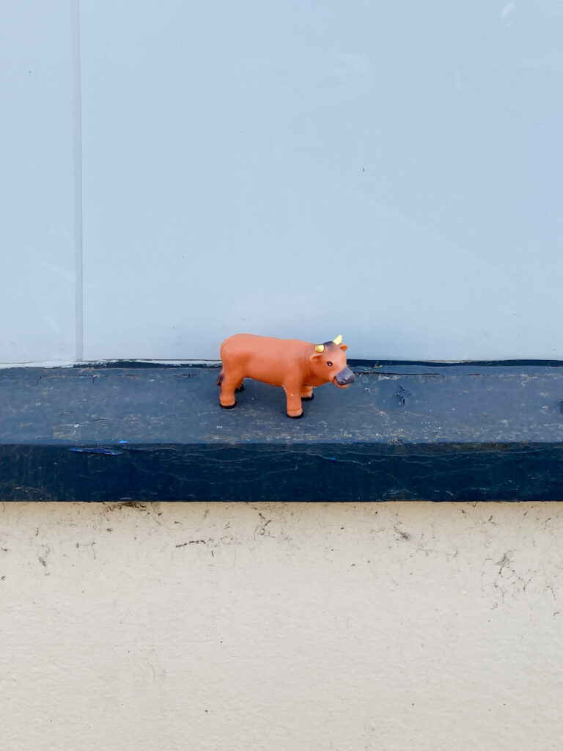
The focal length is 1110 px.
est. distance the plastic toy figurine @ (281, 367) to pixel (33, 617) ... 7.1 inches
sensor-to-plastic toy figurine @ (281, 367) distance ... 20.6 inches
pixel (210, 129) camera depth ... 21.3 inches
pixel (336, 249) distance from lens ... 21.9 inches
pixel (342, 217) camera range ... 21.7 inches
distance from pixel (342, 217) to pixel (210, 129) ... 3.1 inches
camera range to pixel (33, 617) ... 21.9 inches
